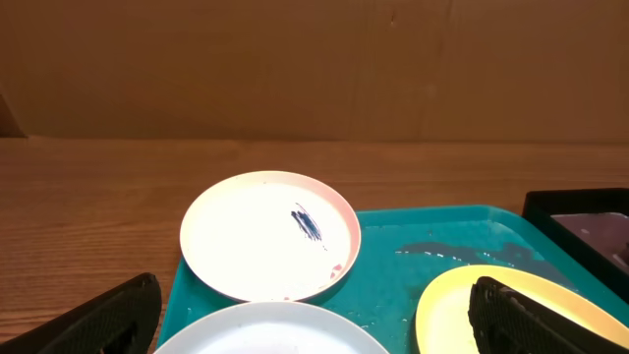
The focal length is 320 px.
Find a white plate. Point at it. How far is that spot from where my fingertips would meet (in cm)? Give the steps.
Where the fingertips would meet: at (313, 291), depth ≈ 9.5 cm
White plate: at (270, 236), depth ≈ 35.0 cm
Ahead = object depth - fingertip depth = 35.0 - 9.5 = 25.5 cm
Right of the fingertips ≈ -4.9 cm
Down from the fingertips ≈ 3.0 cm
Distance = √(ahead² + right² + down²) = √(25.5² + (-4.9)² + 3.0²) = 26.1 cm
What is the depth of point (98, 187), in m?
0.433
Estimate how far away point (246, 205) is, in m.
0.377
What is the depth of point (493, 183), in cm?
51.9
